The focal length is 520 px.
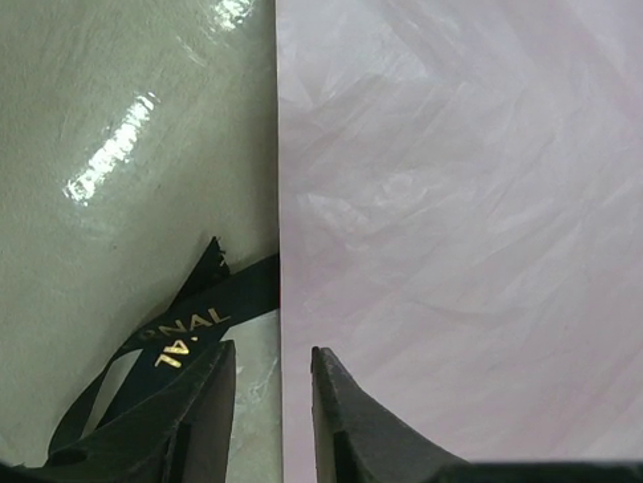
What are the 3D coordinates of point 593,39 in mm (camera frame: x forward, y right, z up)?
(189, 96, 71)

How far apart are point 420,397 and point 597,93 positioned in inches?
5.40

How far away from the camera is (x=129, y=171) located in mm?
186

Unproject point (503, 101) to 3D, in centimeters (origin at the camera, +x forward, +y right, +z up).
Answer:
(18.4, 6.3, 4.8)

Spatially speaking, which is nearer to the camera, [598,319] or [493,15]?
[493,15]

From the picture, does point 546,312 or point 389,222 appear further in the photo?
point 546,312

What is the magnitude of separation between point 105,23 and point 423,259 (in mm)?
138

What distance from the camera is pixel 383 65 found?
0.568ft

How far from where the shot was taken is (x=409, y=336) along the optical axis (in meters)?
0.210

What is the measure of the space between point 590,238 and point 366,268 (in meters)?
0.093

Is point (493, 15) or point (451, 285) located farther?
point (451, 285)

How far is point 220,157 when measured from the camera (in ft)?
0.621

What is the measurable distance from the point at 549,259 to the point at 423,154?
7.2 centimetres

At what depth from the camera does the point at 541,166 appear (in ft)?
0.640

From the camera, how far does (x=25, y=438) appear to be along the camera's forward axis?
209 millimetres

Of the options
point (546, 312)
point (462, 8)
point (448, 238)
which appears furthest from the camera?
point (546, 312)

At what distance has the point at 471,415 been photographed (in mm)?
230

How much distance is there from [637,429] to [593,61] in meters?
0.179

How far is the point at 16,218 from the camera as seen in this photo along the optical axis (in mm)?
184

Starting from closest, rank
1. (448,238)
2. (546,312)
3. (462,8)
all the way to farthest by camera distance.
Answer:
(462,8), (448,238), (546,312)

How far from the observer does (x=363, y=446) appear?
0.250 ft

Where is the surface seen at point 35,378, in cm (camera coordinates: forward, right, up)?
(20.2, -11.7, -5.6)

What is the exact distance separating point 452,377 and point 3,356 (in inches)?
7.30
